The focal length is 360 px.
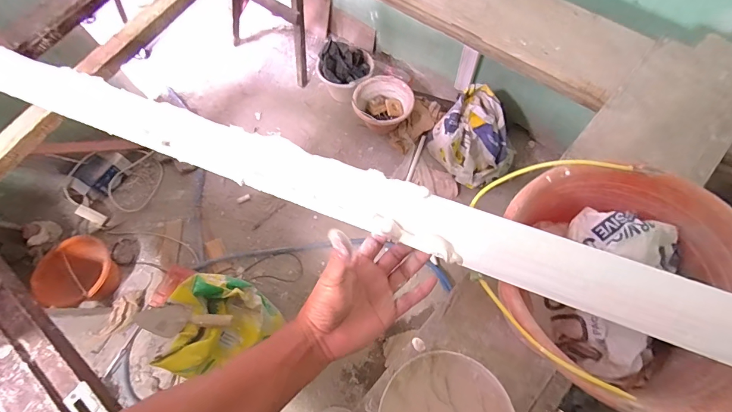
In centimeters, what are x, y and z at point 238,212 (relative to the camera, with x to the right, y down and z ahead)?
(-55.7, 3.0, 156.2)

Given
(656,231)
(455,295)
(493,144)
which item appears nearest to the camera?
(656,231)

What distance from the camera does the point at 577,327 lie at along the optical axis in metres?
0.428

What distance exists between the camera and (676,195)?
43.0 cm

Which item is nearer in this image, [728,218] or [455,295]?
[728,218]

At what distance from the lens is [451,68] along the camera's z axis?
5.426 feet

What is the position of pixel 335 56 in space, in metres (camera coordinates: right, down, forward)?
(-0.126, -0.629, 1.497)

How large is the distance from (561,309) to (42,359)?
2.689 feet

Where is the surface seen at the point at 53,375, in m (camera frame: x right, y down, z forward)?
(-0.521, 0.284, 0.595)

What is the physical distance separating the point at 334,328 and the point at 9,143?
2.606 feet

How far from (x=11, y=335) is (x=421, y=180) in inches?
51.04

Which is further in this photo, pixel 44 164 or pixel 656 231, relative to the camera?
pixel 44 164

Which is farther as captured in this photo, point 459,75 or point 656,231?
point 459,75

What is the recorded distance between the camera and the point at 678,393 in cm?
37.3

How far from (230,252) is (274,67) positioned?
99.7 cm

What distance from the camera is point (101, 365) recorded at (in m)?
1.295

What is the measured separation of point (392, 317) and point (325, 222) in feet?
3.640

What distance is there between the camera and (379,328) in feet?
1.306

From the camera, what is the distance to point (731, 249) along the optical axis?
408 mm

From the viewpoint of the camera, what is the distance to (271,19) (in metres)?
1.867

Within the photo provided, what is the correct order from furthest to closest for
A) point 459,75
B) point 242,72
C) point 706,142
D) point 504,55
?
point 242,72 → point 459,75 → point 504,55 → point 706,142

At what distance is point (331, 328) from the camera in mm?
376

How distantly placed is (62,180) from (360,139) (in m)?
1.337
